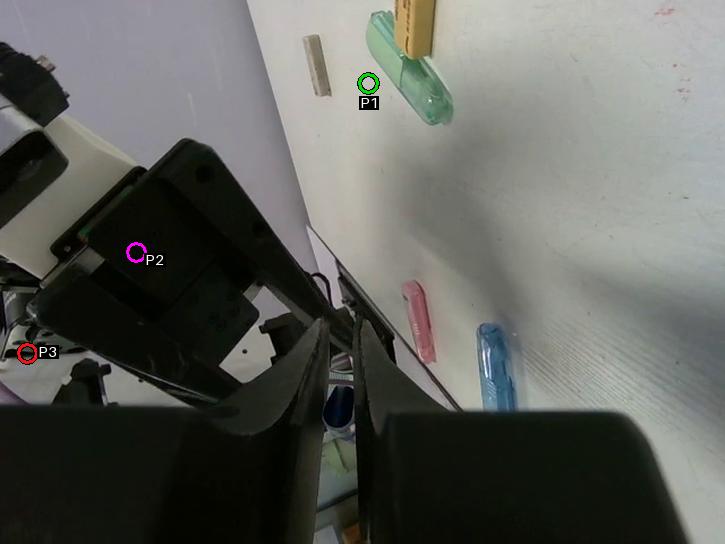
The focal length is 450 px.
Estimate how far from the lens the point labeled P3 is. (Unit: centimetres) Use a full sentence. The range from the camera to the point labeled P3 is 28.6 centimetres.
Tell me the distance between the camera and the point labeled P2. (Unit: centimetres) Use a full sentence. From where the picture was taken, the point labeled P2 is about 18.2 centimetres away.
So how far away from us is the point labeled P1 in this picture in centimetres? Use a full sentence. The range from the camera to the point labeled P1 is 33.6 centimetres.
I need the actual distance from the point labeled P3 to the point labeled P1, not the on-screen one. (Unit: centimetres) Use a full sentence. Measured point to point, the point labeled P3 and the point labeled P1 are 30.1 centimetres apart.
